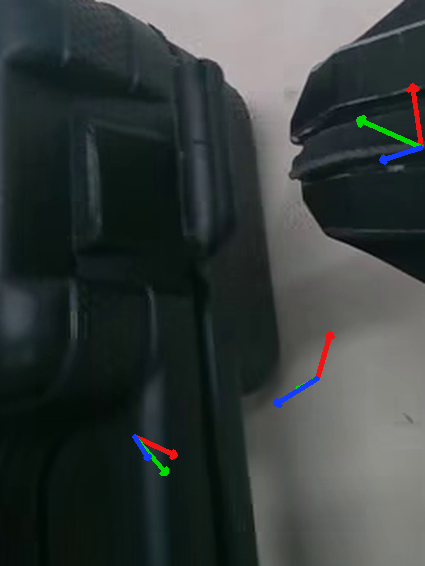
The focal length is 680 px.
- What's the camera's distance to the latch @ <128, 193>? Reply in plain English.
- About 3.9 in from the camera.
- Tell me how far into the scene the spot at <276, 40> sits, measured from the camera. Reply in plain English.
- 5.3 in or so.
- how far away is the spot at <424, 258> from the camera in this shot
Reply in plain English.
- 2.6 in or so.
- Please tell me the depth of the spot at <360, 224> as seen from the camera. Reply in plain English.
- The spot at <360, 224> sits about 2.7 in away.
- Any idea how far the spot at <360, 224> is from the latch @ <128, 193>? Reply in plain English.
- Around 1.6 in.
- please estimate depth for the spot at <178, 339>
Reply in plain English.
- I'd estimate 3.9 in.
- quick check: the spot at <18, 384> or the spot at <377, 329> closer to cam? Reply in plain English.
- The spot at <18, 384> is nearer the lens.
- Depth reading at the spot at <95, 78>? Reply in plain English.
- Estimated at 4.0 in.
